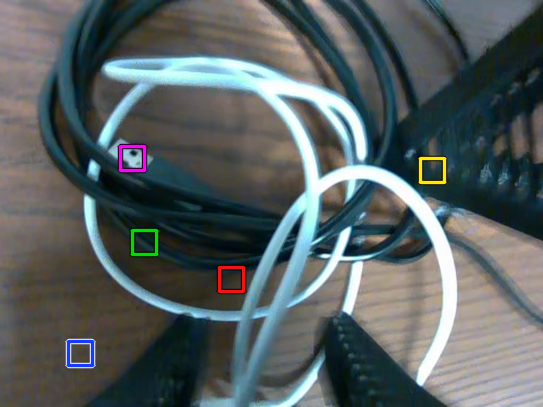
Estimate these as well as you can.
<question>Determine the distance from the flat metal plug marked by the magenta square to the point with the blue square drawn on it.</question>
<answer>About 6 centimetres.</answer>
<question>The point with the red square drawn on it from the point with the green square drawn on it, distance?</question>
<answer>About 3 centimetres.</answer>
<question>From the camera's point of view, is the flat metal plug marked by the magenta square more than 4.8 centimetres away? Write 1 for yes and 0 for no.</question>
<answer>1</answer>
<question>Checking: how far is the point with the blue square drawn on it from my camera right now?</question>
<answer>About 10 centimetres.</answer>
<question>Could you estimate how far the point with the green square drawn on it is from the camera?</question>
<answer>About 11 centimetres.</answer>
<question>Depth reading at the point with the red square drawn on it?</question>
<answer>About 12 centimetres.</answer>
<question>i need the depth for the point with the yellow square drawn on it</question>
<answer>About 12 centimetres.</answer>
